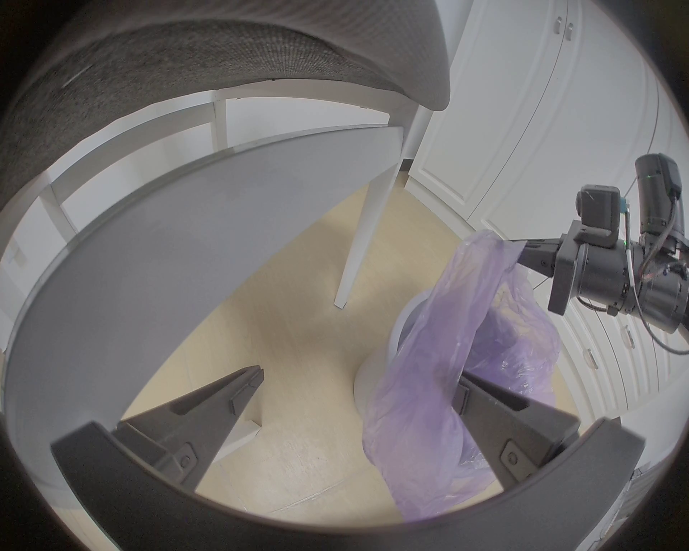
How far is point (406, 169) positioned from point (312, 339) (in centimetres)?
121.9

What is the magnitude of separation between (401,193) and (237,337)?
37.96 inches

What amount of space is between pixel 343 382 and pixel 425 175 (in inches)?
36.99

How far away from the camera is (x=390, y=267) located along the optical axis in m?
0.57

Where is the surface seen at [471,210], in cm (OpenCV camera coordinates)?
(54.8, -28.4, 67.2)

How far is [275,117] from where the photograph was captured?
21.69 inches

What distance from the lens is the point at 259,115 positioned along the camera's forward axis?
514 millimetres

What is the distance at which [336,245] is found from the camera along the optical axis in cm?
58.6

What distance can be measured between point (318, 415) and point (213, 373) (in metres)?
0.23

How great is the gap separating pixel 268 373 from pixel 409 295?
0.42 meters

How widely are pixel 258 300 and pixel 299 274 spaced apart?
0.13 metres

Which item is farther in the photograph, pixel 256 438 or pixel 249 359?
pixel 249 359

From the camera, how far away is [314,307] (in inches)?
17.57

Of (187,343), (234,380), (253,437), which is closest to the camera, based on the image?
(234,380)

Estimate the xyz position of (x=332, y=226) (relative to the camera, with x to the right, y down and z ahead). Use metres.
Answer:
(-0.037, -0.177, 0.638)

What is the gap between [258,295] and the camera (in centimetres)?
43.4

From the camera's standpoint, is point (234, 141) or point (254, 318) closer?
point (254, 318)

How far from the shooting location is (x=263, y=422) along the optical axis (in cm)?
27.8

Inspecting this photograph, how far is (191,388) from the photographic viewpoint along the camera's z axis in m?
0.28

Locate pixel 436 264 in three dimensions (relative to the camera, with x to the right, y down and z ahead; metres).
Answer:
(0.337, -0.043, 0.631)

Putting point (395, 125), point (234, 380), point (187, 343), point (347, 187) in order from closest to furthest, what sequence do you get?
point (234, 380) → point (347, 187) → point (395, 125) → point (187, 343)

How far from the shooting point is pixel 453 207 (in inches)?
29.15

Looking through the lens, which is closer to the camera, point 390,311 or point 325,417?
point 325,417
